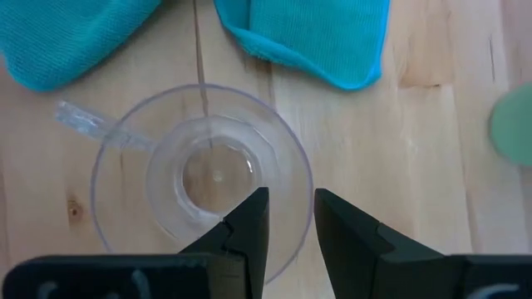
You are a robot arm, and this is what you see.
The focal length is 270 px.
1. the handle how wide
0.7 inches
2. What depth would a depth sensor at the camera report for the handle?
7.0 inches
